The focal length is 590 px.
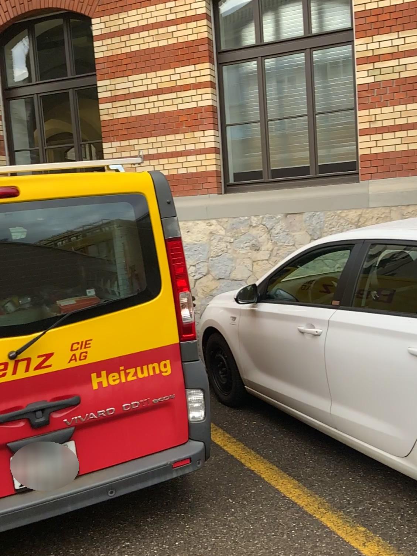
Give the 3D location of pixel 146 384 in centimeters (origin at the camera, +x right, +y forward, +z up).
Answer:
(-32, 301, -54)

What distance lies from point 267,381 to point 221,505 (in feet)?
3.72

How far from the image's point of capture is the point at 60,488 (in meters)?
2.80

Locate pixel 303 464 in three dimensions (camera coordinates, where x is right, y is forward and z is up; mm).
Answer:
(585, 3649, -1141)

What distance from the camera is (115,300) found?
292 cm

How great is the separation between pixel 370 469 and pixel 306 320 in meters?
0.94

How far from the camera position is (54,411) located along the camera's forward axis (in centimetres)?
283

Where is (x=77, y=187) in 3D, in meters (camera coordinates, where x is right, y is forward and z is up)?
(-0.65, 2.88, 0.44)

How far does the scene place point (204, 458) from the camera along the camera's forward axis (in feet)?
12.2

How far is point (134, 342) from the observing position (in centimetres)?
298

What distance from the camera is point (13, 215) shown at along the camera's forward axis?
8.95 ft

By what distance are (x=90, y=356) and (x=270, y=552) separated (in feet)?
4.09

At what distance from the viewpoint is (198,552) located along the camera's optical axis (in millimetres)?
2826

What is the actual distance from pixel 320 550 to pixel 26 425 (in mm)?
1479

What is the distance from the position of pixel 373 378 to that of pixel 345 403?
347 mm

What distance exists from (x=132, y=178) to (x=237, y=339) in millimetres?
1813

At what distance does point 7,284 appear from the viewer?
2716mm

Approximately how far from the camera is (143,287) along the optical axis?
299 centimetres
